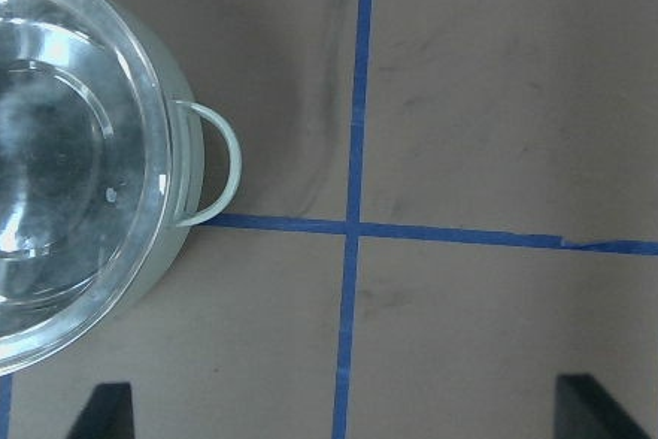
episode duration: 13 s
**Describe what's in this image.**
A pot with a clear glass lid and a light-colored side handle sits at the left on a grey-brown surface marked with a grid of blue tape, with two dark gripper tips at the bottom edge.

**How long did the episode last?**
13 seconds

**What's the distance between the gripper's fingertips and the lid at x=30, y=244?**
11.2 in

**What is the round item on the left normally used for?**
It's a pot, normally used for cooking food.

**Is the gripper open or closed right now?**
The gripper is open, with its fingers wide apart.

